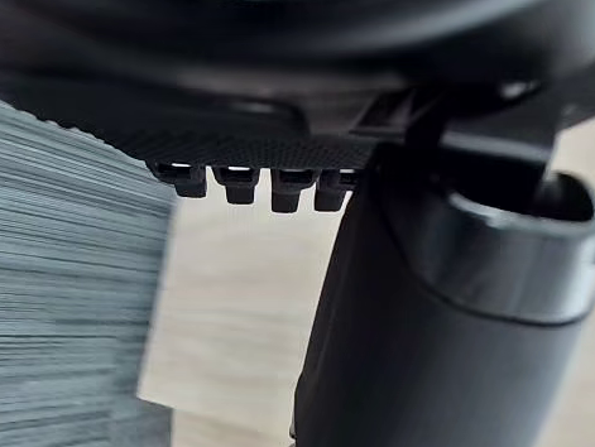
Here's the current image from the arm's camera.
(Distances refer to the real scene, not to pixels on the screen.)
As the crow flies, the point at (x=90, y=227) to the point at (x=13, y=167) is 14 cm.
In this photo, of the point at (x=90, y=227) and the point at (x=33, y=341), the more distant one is the point at (x=90, y=227).
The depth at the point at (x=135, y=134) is 6 cm.
